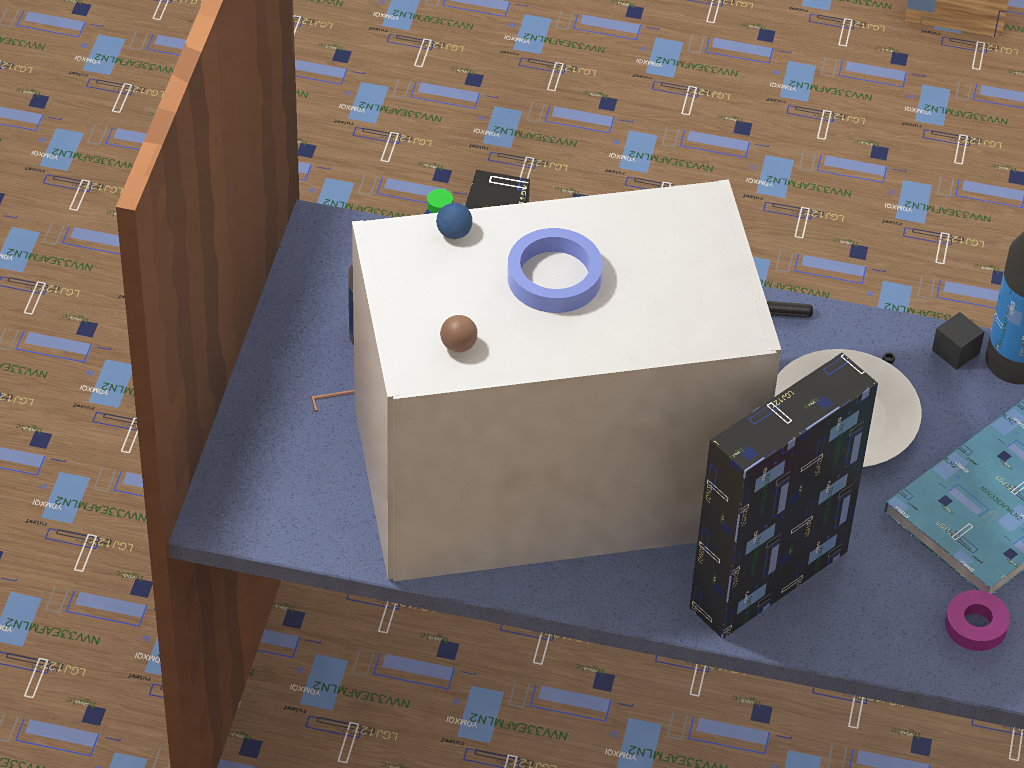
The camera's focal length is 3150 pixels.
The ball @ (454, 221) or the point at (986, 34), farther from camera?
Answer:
the point at (986, 34)
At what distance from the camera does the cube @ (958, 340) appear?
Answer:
approx. 3.74 meters
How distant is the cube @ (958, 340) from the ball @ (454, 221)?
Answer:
approx. 0.69 meters
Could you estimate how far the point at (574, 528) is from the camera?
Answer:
approx. 3.53 meters
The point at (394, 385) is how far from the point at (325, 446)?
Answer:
approx. 0.38 meters
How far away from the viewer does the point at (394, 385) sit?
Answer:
approx. 3.31 meters
